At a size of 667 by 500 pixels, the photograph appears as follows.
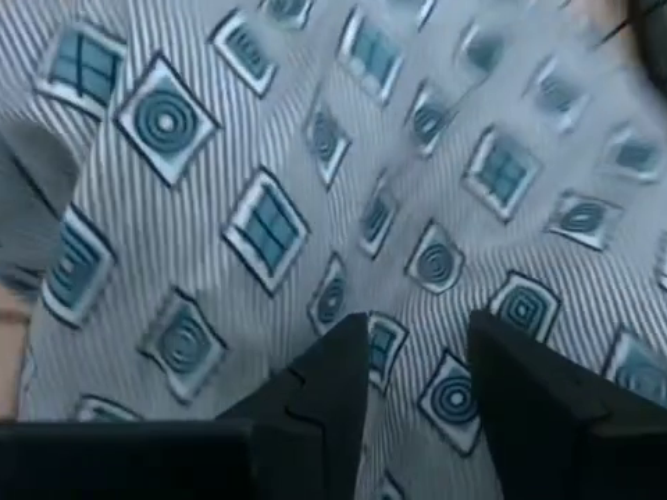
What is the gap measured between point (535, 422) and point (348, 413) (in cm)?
3.0

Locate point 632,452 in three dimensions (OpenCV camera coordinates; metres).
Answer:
(0.032, 0.022, 0.045)

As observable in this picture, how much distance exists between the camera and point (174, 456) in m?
0.037

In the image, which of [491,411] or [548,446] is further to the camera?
[491,411]

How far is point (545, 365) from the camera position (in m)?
0.072

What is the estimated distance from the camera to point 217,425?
0.121 ft

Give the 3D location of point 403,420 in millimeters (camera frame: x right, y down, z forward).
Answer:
(17, 41, 106)

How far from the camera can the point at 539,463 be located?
0.066m

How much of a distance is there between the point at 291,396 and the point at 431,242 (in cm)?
6.8

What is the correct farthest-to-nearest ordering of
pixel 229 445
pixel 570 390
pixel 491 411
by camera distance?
1. pixel 491 411
2. pixel 570 390
3. pixel 229 445

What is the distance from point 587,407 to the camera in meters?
0.058

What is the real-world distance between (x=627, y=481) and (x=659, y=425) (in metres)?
0.011

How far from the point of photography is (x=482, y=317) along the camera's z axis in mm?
98

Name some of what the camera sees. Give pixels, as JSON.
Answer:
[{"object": "patterned pouch", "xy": [342, 181]}]

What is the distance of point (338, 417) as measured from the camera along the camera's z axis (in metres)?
0.068

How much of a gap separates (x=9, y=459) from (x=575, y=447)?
0.202 feet

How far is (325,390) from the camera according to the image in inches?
2.65
